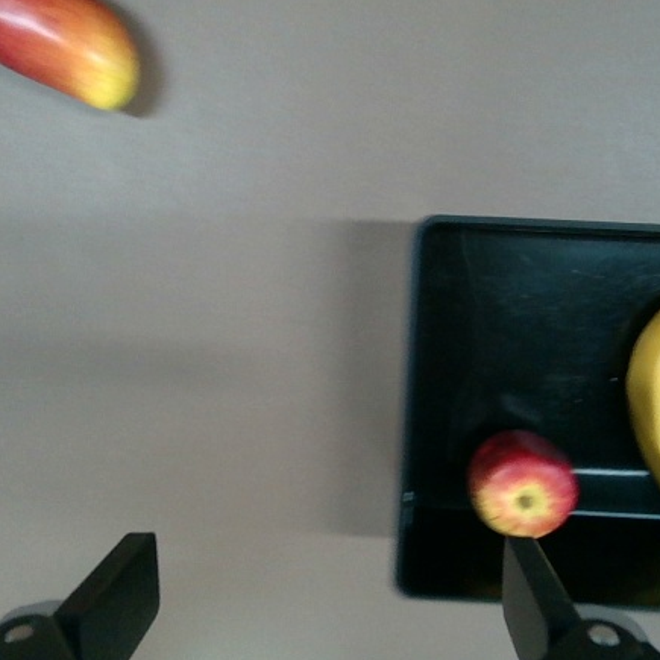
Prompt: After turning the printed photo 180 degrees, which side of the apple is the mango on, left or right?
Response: right

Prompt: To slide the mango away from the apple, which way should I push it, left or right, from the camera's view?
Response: left

